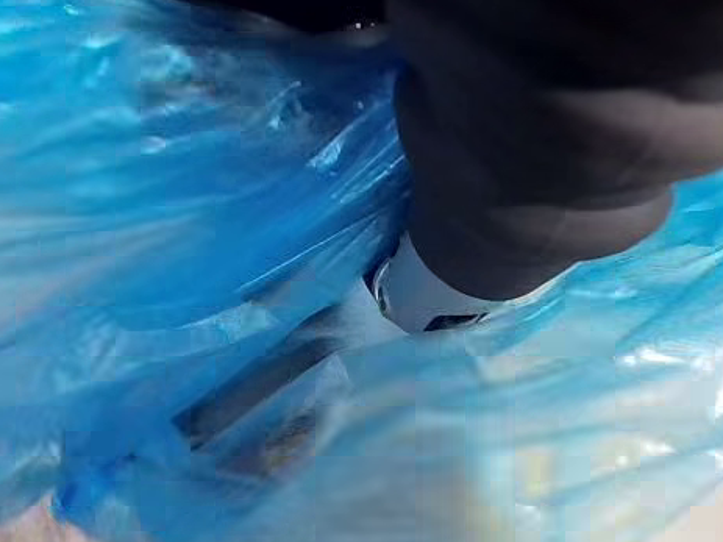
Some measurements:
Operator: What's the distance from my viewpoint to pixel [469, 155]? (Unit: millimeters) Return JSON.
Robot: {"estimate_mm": 78}
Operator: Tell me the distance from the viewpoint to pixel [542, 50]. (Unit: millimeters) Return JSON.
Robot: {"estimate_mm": 58}
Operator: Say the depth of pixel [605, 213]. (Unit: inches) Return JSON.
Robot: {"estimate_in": 3.1}
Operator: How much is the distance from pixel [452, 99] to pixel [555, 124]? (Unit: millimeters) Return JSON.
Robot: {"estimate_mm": 17}
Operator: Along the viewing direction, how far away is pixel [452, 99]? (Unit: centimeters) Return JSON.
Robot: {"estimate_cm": 7.2}
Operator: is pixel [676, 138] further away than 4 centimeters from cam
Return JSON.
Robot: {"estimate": true}
